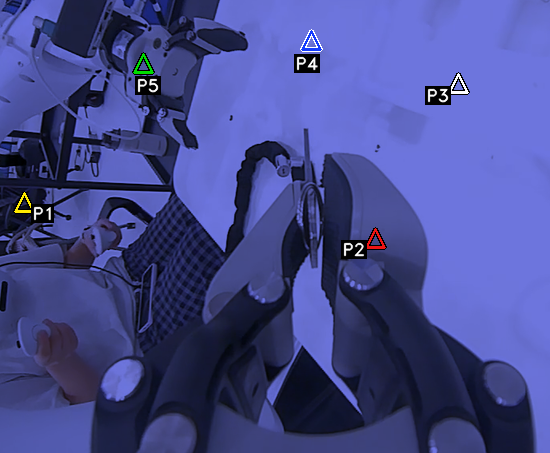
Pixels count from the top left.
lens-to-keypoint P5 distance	42.1 cm
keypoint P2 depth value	8.9 cm
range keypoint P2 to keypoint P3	30.8 cm
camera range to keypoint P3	32.4 cm
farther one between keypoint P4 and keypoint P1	keypoint P1
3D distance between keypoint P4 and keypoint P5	22.7 cm
